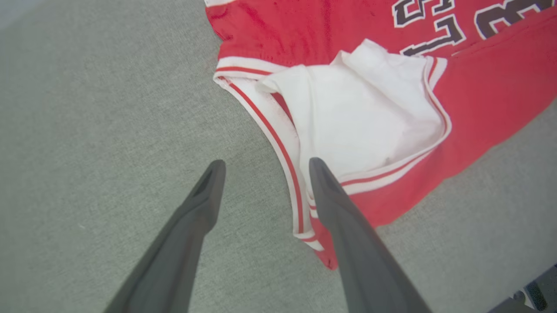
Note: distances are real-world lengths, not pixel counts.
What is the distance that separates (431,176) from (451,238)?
0.062m

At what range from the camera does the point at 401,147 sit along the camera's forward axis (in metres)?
0.151

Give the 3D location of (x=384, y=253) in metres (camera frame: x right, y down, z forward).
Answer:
(0.031, 0.030, 0.061)

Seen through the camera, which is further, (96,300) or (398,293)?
(96,300)

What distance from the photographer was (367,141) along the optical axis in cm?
15.3

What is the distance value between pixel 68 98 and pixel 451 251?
36.7cm

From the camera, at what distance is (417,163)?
5.86 inches

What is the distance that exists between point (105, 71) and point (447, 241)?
13.28 inches

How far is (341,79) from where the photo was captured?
0.154 meters

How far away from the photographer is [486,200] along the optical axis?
16.9 centimetres

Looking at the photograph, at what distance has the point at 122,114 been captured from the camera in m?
0.184

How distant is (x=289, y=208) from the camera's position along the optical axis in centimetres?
16.8

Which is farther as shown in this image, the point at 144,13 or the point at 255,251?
the point at 144,13

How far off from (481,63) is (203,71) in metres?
0.238

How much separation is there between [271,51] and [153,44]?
11.3cm

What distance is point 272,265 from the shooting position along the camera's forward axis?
16.4 cm

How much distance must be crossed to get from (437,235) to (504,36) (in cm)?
18.3

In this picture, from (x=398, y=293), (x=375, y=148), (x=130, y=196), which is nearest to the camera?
(x=398, y=293)

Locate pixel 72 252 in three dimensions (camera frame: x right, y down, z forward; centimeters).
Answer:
(-17.7, 8.8, 17.1)

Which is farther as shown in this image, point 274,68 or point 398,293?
point 274,68

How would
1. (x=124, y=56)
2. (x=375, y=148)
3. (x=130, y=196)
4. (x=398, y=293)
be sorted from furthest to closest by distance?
(x=124, y=56), (x=130, y=196), (x=375, y=148), (x=398, y=293)

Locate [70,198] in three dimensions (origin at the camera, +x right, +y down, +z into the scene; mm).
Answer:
(-182, 43, 177)

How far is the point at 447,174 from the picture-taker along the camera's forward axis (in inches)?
6.28
